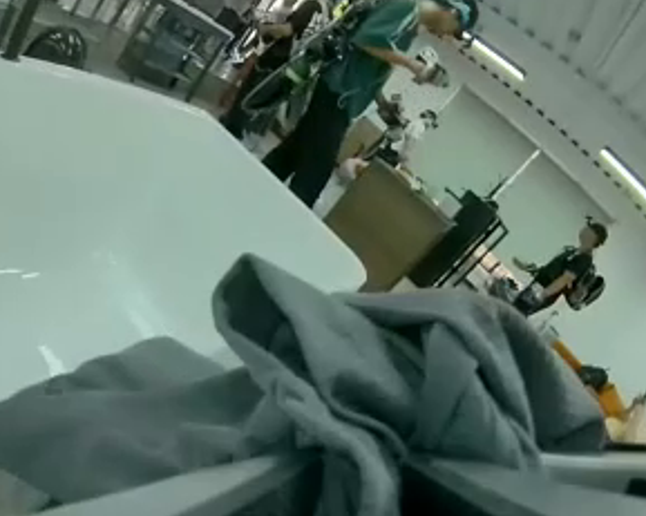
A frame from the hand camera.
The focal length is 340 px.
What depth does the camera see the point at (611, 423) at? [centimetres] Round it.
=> 164cm
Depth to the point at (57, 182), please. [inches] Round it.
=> 25in
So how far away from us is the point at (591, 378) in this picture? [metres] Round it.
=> 2.87m
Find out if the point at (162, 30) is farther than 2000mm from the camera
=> yes
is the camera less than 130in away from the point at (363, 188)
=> yes
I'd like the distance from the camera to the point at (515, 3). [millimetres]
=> 2597mm
